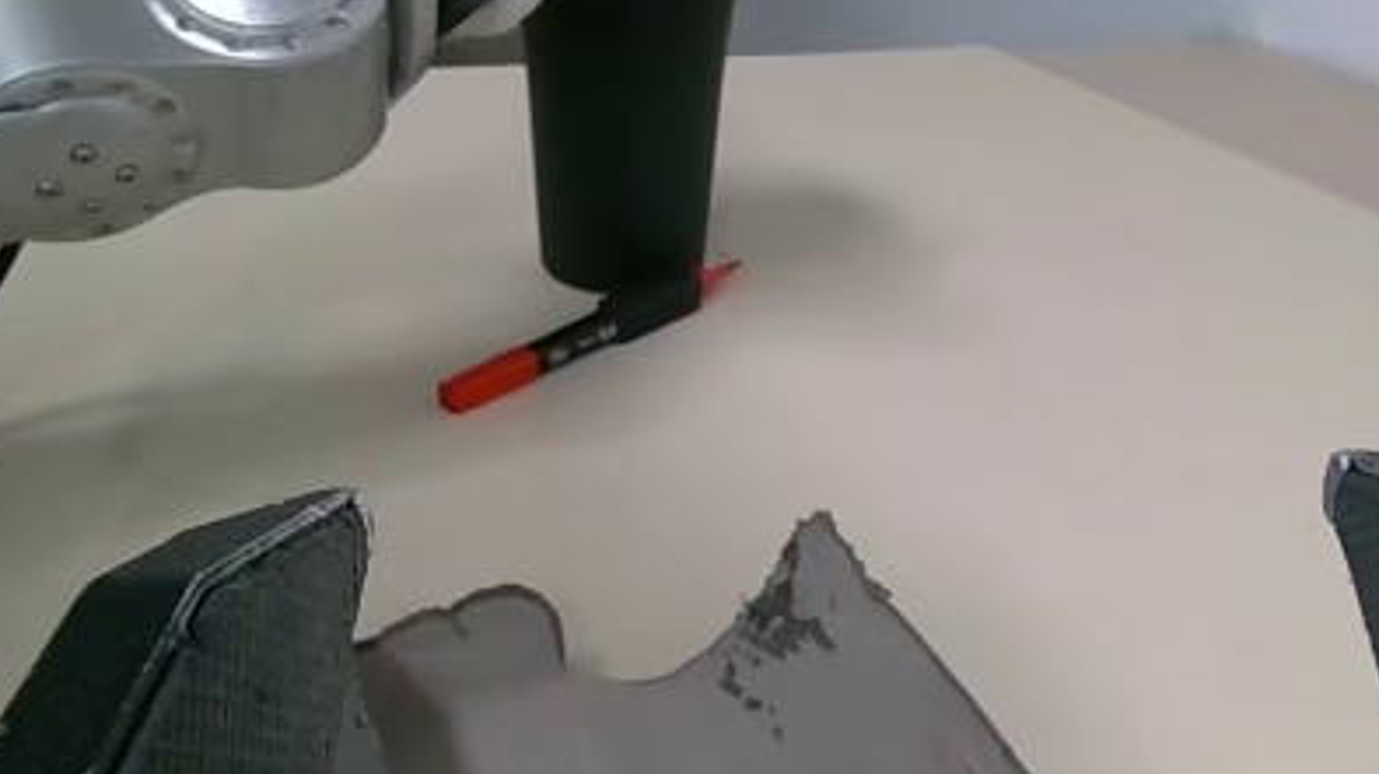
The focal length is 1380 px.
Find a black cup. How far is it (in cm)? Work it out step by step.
Location: (596, 169)
Edges: (531, 93), (715, 118)
Apparent span = sqrt((715 - 531)**2 + (118 - 93)**2) = 186 px
Physical span ~ 6.2 cm
Depth = focal length * physical span / apparent span = 1380 * 6.2 / 186 = 46.0 cm
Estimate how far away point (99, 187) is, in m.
0.31
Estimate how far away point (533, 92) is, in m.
0.47
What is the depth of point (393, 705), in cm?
26.2
